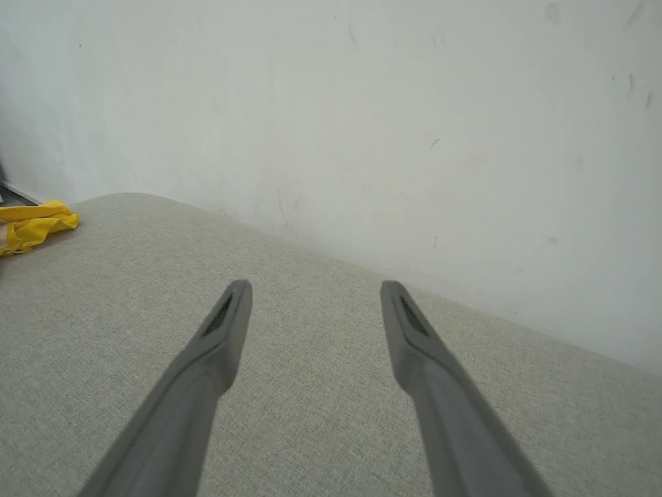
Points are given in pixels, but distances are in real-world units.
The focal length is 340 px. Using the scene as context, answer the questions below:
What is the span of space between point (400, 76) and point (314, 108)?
0.421 feet

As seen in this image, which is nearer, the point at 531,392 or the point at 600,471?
the point at 600,471

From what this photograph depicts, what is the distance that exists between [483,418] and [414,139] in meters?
0.406

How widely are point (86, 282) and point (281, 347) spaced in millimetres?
216

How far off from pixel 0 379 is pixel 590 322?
567 mm

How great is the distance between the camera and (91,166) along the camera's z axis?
0.930 m

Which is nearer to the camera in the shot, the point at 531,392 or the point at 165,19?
the point at 531,392

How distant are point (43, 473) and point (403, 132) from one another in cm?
44.7

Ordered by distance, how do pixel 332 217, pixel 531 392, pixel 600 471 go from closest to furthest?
pixel 600 471 → pixel 531 392 → pixel 332 217

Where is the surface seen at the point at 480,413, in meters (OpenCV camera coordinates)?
(0.029, 0.032, 0.064)

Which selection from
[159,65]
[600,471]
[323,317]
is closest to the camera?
[600,471]

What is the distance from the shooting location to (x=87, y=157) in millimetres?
918

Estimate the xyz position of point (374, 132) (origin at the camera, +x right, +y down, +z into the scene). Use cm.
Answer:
(5.6, -14.9, 45.1)

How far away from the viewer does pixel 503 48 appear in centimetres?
34.4

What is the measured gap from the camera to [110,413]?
0.642 feet

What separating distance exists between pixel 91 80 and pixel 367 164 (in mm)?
698

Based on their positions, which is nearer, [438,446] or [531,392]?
[438,446]

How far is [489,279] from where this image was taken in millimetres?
445

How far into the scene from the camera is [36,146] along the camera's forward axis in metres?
1.090

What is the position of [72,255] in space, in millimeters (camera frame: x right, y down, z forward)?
(-288, 7, 365)

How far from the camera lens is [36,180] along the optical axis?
1223 mm

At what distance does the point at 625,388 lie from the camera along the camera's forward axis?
234 mm

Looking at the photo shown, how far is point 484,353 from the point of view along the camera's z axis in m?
0.258
